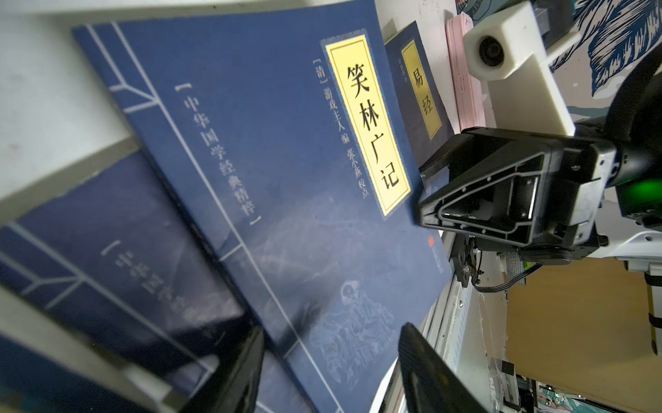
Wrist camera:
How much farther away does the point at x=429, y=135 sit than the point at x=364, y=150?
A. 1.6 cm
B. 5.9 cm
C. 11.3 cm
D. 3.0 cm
C

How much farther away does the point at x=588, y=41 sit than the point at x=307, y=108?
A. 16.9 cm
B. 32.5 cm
B

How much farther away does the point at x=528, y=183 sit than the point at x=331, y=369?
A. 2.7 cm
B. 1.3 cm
A

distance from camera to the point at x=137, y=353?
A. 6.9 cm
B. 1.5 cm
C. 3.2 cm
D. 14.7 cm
A

